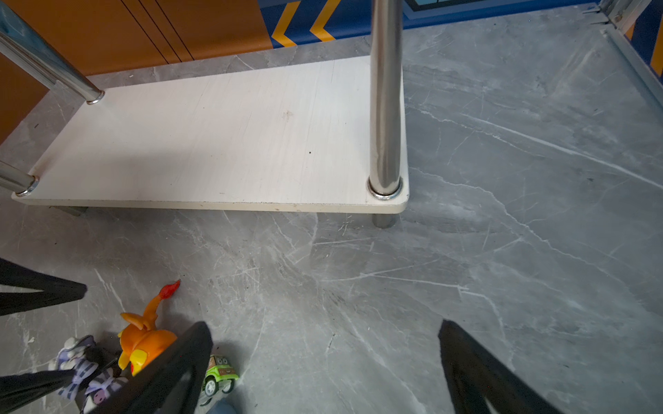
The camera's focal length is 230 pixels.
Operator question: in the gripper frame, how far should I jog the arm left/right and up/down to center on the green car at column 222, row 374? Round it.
Move the gripper 9cm left and 13cm down.
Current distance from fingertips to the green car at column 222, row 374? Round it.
17cm in a straight line.
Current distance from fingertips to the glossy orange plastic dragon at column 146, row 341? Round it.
22cm in a straight line.
